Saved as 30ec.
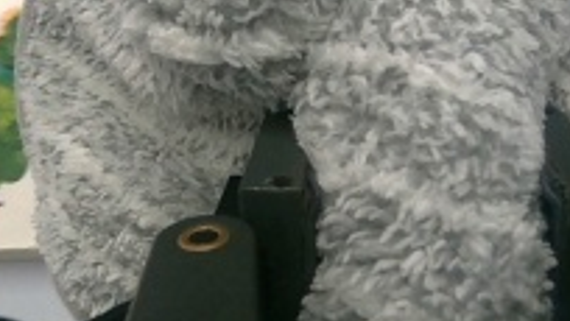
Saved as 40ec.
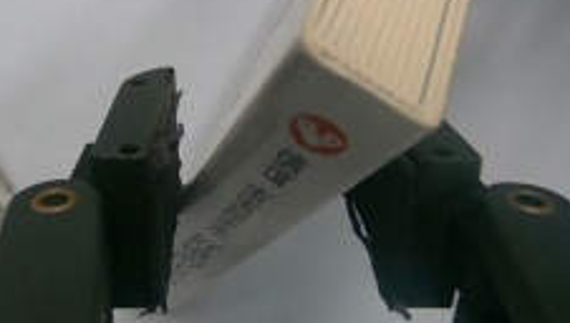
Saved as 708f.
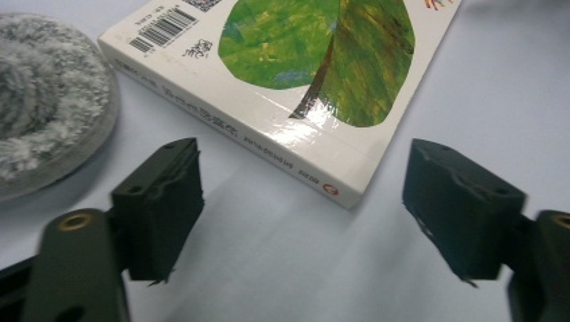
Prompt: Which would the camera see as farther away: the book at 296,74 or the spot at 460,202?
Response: The book at 296,74

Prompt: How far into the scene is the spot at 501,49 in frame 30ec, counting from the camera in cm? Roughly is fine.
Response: Around 8 cm

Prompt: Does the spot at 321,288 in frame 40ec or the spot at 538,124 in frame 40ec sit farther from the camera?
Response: The spot at 538,124 in frame 40ec

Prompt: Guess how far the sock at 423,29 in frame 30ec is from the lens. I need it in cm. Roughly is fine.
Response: Around 8 cm

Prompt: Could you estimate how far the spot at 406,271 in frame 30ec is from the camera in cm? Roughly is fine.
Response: Around 7 cm

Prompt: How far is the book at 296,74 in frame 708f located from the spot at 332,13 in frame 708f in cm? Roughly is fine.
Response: Around 5 cm

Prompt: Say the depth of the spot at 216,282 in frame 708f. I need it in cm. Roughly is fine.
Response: Around 10 cm

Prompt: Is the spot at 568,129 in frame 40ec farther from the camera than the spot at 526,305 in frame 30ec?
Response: Yes

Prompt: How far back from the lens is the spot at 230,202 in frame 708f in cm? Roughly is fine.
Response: Around 12 cm

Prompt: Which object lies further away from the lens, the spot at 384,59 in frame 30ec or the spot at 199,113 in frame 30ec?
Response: The spot at 199,113 in frame 30ec

